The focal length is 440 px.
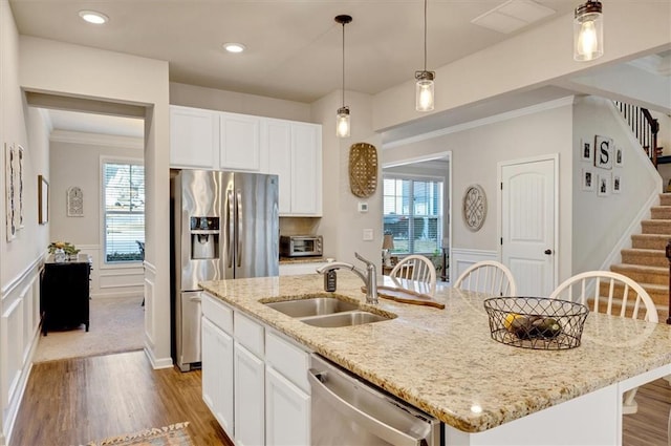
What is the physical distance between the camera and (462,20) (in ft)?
10.0

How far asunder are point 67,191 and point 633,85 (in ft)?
25.4

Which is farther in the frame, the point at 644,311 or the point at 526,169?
the point at 526,169

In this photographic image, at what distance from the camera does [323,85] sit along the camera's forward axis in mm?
4539

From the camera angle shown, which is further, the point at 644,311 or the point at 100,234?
the point at 100,234

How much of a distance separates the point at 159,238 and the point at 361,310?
235 cm

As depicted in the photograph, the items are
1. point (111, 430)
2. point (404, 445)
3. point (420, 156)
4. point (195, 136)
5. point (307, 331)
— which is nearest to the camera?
point (404, 445)

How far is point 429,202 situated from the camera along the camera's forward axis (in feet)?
32.1

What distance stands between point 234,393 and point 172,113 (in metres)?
2.73

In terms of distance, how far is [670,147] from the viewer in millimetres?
6934

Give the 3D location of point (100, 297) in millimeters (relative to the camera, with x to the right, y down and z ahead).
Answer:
(-3894, 1232, 7246)

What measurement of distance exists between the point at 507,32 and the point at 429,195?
21.8 feet

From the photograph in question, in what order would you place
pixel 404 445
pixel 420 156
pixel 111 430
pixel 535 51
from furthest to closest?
pixel 420 156, pixel 535 51, pixel 111 430, pixel 404 445

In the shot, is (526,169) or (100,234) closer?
(526,169)

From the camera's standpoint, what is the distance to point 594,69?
301cm

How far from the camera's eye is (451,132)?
656 cm

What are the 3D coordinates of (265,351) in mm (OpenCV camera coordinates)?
(-305, 560, 1918)

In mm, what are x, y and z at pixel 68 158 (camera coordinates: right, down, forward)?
(-4281, -1026, 7027)

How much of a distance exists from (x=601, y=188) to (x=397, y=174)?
4.33 meters

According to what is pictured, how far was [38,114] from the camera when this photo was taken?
196 inches

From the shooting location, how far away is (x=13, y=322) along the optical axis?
115 inches

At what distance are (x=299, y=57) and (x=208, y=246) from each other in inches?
72.2

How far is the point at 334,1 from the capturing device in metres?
2.82
